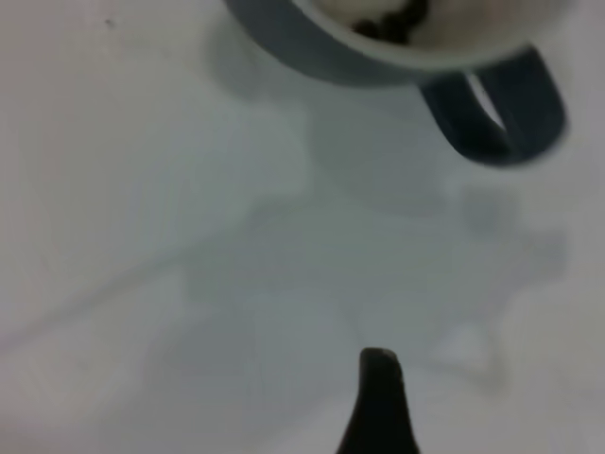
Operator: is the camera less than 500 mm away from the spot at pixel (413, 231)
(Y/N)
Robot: Y
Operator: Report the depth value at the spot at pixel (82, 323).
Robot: about 225 mm
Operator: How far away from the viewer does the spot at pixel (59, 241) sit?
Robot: about 214 mm
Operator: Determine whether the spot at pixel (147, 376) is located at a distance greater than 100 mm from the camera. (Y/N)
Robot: Y
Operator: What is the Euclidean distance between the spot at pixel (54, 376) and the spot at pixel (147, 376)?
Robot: about 36 mm
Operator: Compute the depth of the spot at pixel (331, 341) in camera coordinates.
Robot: about 244 mm
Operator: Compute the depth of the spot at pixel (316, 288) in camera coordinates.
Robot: about 235 mm
